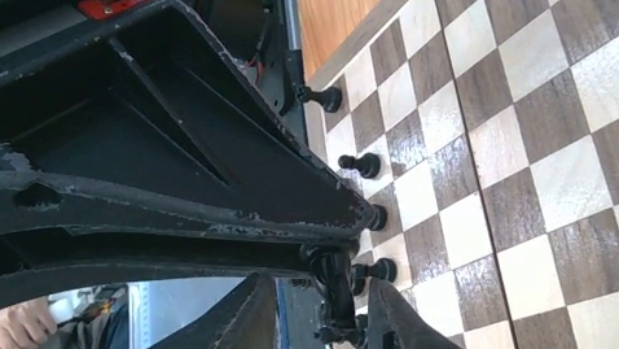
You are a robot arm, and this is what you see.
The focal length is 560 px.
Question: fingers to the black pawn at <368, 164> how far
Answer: 18.9 cm.

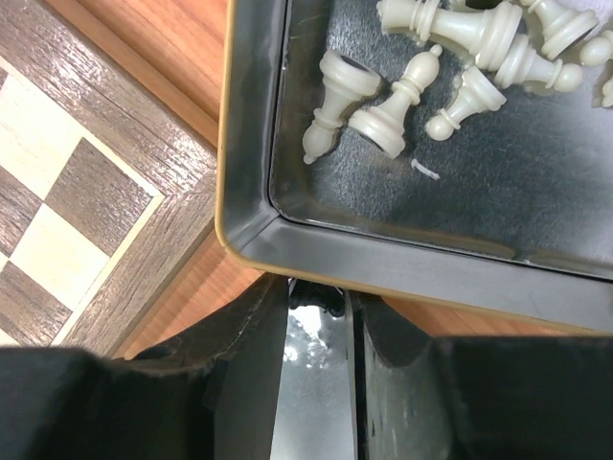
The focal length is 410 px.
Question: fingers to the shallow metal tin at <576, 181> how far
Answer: 9.7 cm.

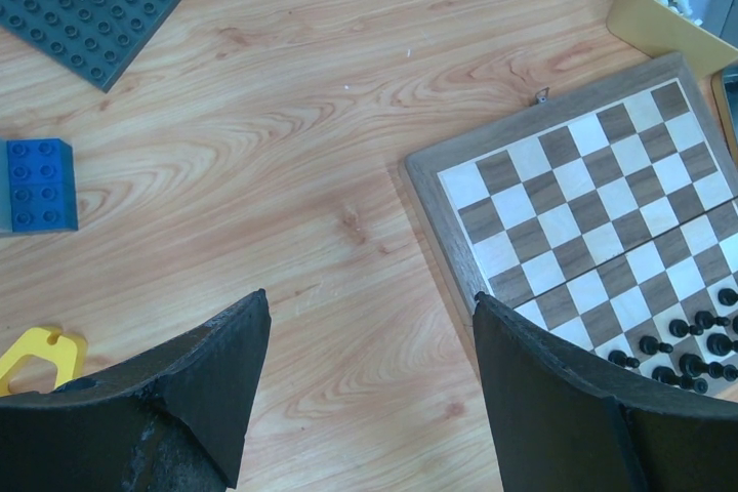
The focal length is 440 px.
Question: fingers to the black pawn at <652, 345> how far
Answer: 32.0 cm.

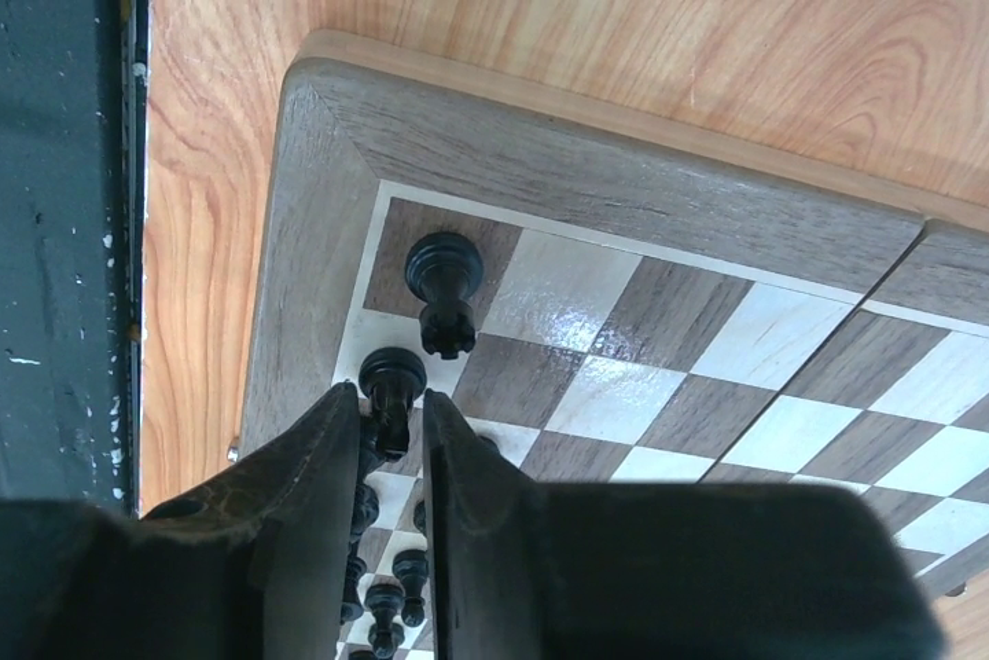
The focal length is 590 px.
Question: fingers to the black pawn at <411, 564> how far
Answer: 9.0 cm.

